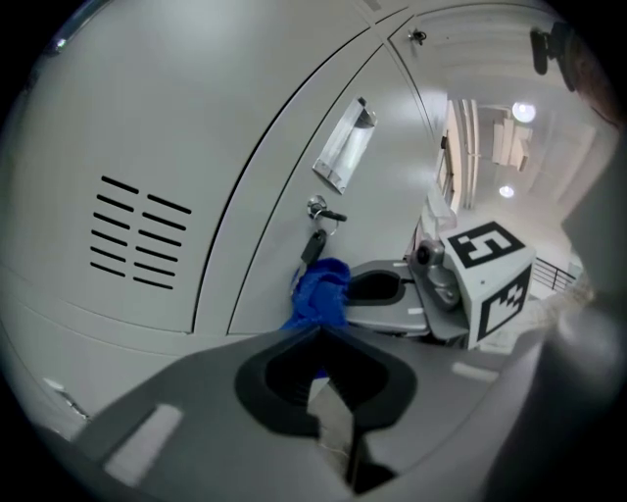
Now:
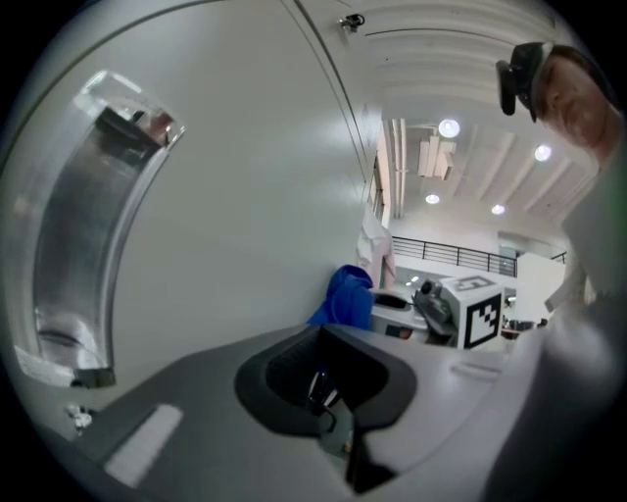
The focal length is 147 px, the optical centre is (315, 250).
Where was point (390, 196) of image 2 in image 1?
[461, 182]
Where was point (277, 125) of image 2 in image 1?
[395, 121]
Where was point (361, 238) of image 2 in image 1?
[425, 213]
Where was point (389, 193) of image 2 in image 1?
[460, 179]
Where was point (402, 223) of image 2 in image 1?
[472, 214]
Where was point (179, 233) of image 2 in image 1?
[374, 152]
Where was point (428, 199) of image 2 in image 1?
[502, 191]
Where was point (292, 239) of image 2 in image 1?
[398, 172]
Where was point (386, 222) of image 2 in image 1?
[455, 208]
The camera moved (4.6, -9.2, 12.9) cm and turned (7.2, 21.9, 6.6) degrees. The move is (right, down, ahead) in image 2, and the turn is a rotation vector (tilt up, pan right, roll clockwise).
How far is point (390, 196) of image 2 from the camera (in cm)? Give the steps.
Match in image 1: (461, 182)
Lens distortion: too large to triangulate
Estimated depth ≈ 474.6 cm
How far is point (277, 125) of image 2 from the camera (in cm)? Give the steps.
Match in image 1: (395, 121)
Lens distortion: too large to triangulate
Estimated depth ≈ 7.0 cm
